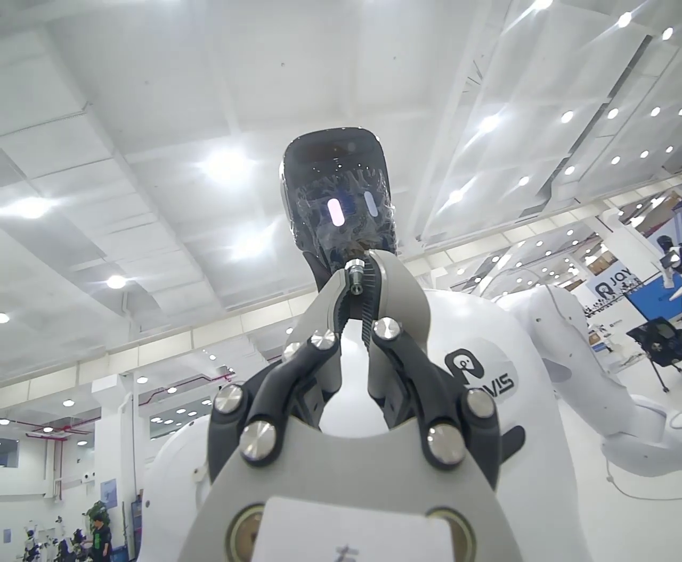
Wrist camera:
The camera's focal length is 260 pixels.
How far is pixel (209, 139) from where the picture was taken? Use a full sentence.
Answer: The distance from the camera to pixel (209, 139) comes out to 3.00 m.
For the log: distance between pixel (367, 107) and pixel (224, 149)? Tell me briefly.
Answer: Between pixel (367, 107) and pixel (224, 149), the distance is 1.88 m.
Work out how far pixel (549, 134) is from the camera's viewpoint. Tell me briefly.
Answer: The camera sees pixel (549, 134) at a depth of 4.15 m.
